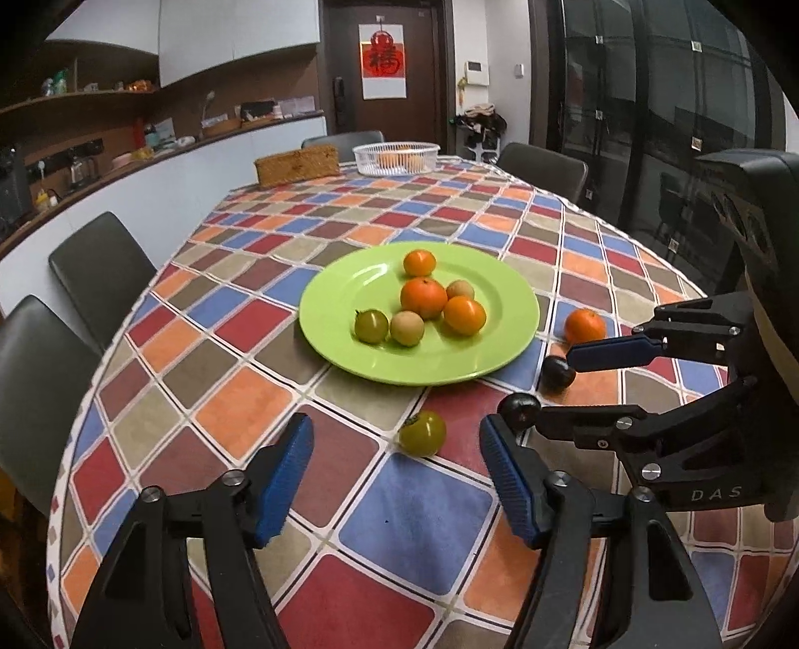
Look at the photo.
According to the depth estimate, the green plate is 0.325 m from the camera.
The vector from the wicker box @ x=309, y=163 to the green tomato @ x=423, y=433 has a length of 0.887 m.
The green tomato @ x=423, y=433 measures 0.029 m across.
